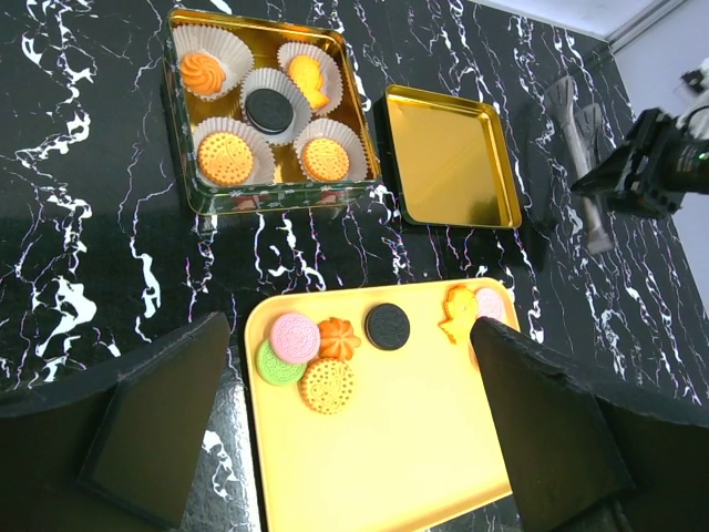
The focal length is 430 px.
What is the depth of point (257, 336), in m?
0.368
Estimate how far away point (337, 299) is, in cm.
41.1
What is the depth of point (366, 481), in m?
0.377
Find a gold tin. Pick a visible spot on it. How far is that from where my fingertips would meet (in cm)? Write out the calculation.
Where the fingertips would meet: at (350, 326), depth ≈ 14.9 cm
Gold tin: at (177, 122), depth ≈ 35.7 cm
Ahead = object depth - fingertip depth = 35.7 - 14.9 = 20.8 cm
Right of the fingertips ≈ -14.6 cm
Down from the fingertips ≈ -14.2 cm
Straight-line distance = sqrt(ahead^2 + right^2 + down^2) = sqrt(20.8^2 + (-14.6)^2 + (-14.2)^2) = 29.1 cm
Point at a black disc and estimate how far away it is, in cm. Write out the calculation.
Location: (388, 326)
Opposite edges: (387, 303), (387, 349)
Span in pixels = 349 - 303 = 46 px
True span ≈ 4.5 cm
Depth = focal length * true span / span in pixels = 430 * 4.5 / 46 = 42.1 cm
